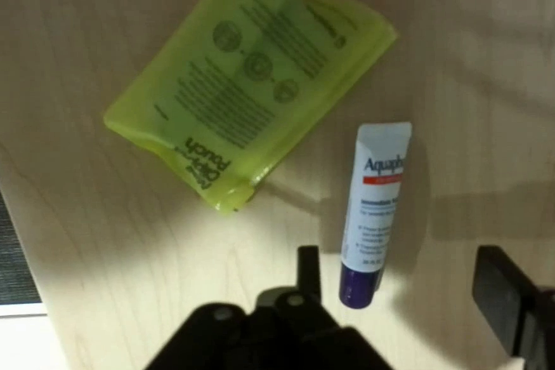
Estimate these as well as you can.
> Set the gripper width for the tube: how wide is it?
1.9 centimetres
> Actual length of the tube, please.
8.3 centimetres, roughly.
